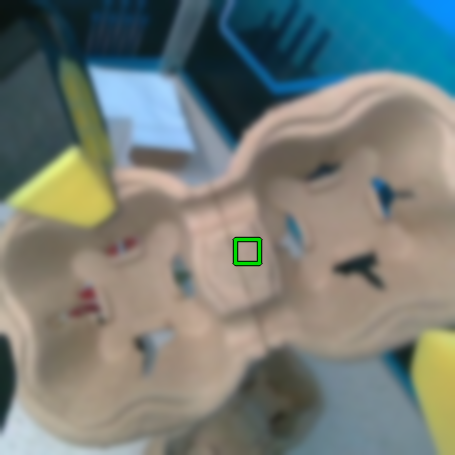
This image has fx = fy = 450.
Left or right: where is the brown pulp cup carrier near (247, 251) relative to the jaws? right
